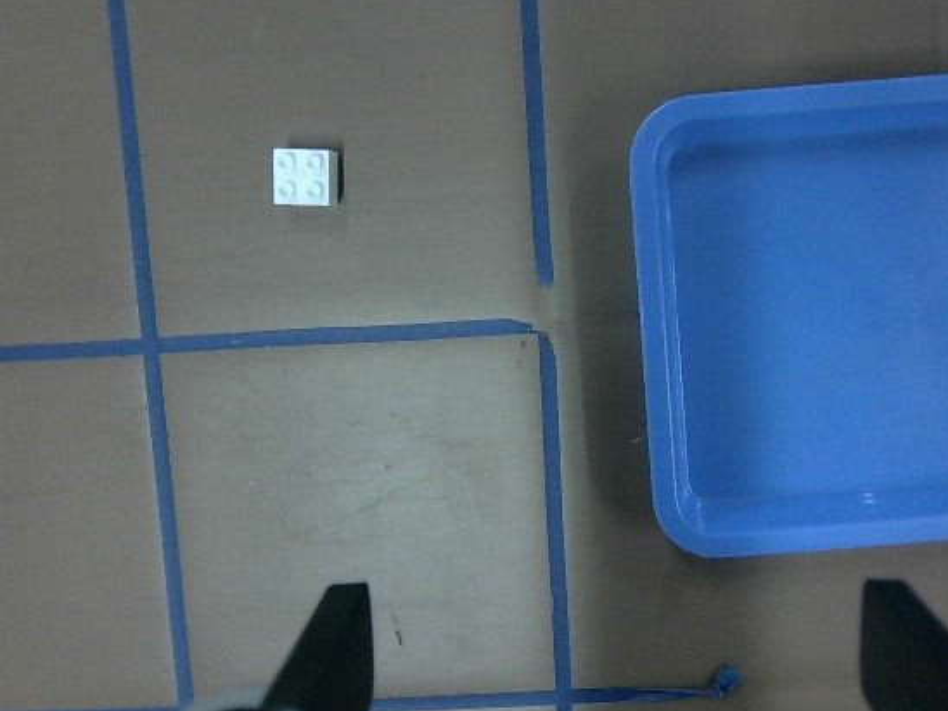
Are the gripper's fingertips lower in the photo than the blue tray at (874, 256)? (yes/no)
yes
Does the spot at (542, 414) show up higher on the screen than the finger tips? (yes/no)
yes
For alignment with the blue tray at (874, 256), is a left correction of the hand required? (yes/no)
no
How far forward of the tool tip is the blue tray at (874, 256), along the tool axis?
12.9 in
